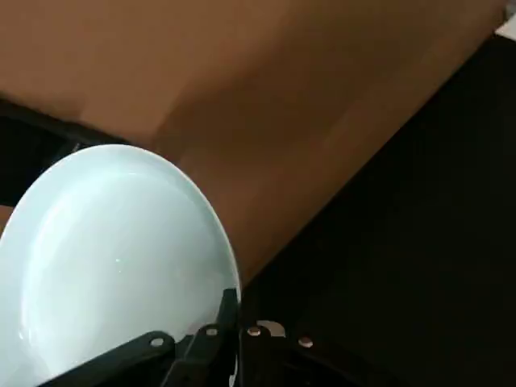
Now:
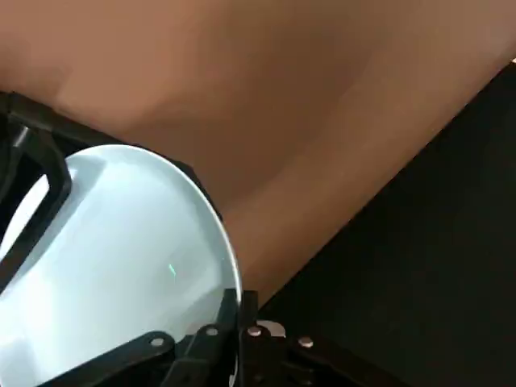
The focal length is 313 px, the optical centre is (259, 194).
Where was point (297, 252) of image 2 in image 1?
[272, 230]
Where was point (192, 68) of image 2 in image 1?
[105, 55]
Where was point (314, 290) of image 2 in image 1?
[290, 267]
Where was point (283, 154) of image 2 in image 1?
[223, 131]
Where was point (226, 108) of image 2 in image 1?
[149, 89]
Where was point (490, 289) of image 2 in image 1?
[449, 267]
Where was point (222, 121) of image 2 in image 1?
[148, 101]
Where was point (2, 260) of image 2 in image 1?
out of view
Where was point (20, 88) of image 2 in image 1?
out of view
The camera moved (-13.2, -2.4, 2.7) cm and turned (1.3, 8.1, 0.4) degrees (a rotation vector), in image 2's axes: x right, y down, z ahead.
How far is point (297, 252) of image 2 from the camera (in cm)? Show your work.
In image 1: (272, 230)
Lens distortion: small
With the camera's turn undone = (272, 230) rotated by (-1.3, -8.1, -0.4) degrees = (228, 237)
Shift in x = 228 − 297 = -69 px
Pixels from centre = 228 − 259 = -31 px
Depth = (focal length × move right − pixels from centre × move ahead) / shift = (313 × (-13.2) − (-31) × 2.7) / (-69) = (-4131.6 − (-83.7)) / (-69) = -4047.9 / (-69) = 58.7 cm
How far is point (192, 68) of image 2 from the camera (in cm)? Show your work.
In image 1: (105, 55)
Lens distortion: small
With the camera's turn undone = (105, 55) rotated by (-1.3, -8.1, -0.4) degrees = (46, 53)
Shift in x = 46 − 192 = -146 px
Pixels from centre = 46 − 259 = -213 px
Depth = (focal length × move right − pixels from centre × move ahead) / shift = (313 × (-13.2) − (-213) × 2.7) / (-146) = (-4131.6 − (-575.1)) / (-146) = -3556.5 / (-146) = 24.4 cm
